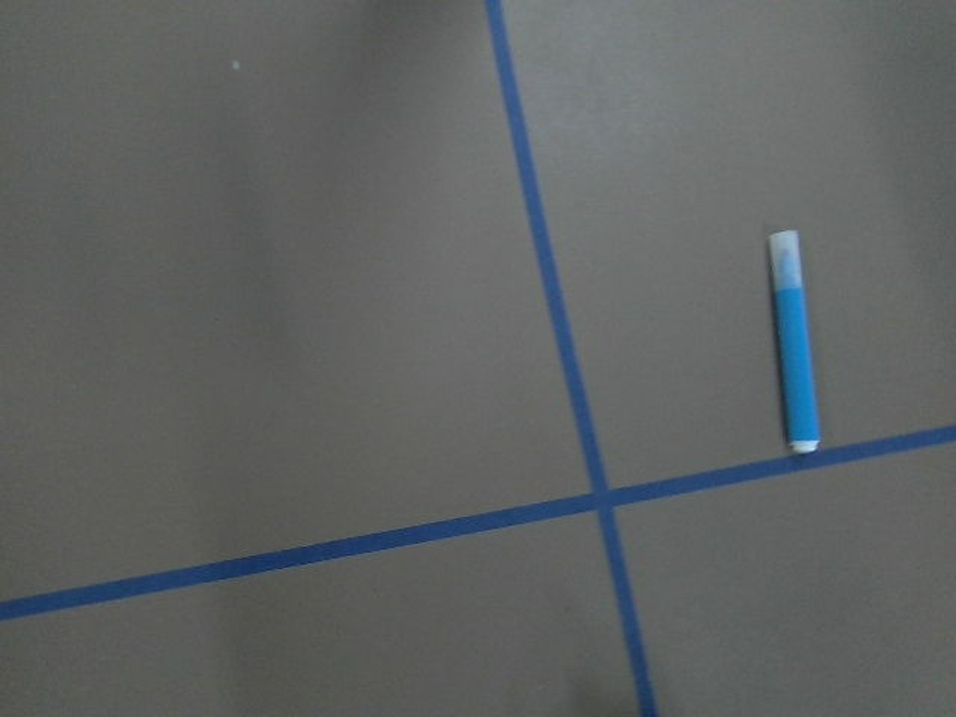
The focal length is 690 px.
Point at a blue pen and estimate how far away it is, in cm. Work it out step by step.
Location: (784, 242)
Edges: (783, 232), (805, 452)
Size in the image = √((805 - 783)² + (452 - 232)²) = 221 px
True size ≈ 13.5 cm
Depth = focal length × true size / size in the image = 690 × 13.5 / 221 = 42.1 cm
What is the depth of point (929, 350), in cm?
42.7
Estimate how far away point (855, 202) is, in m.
0.434
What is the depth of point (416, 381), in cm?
40.4
